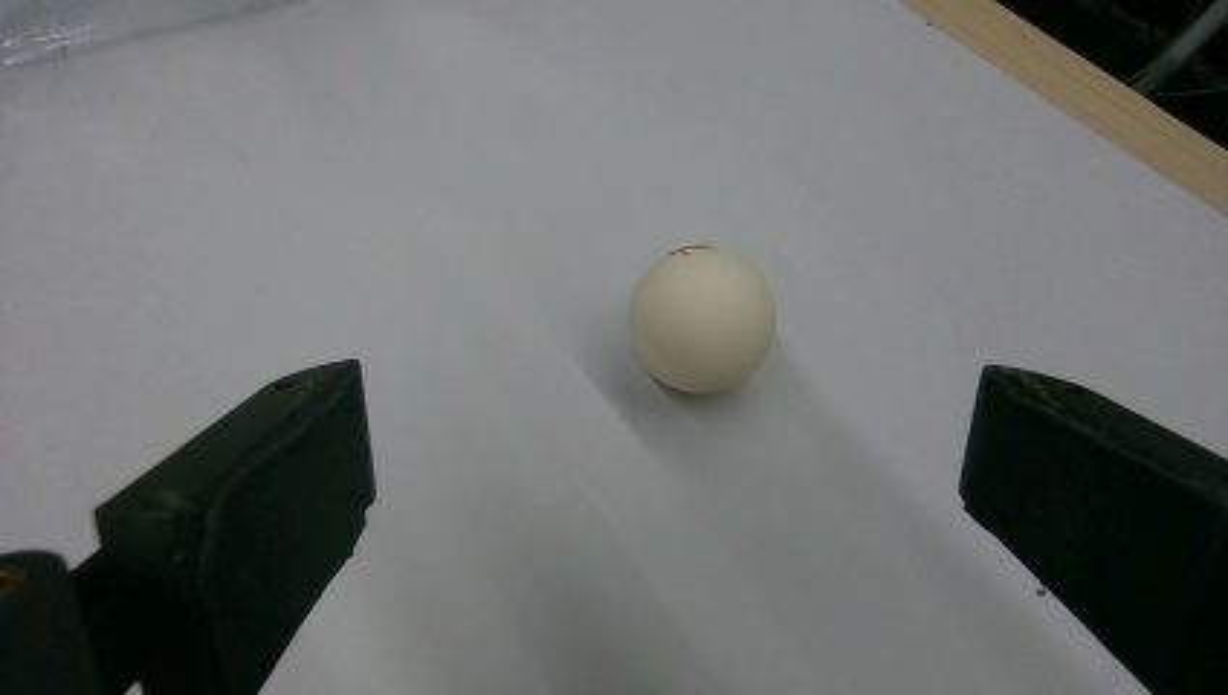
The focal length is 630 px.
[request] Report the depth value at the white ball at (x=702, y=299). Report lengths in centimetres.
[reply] 15.5 centimetres
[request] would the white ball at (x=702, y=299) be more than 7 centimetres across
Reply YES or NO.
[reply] NO
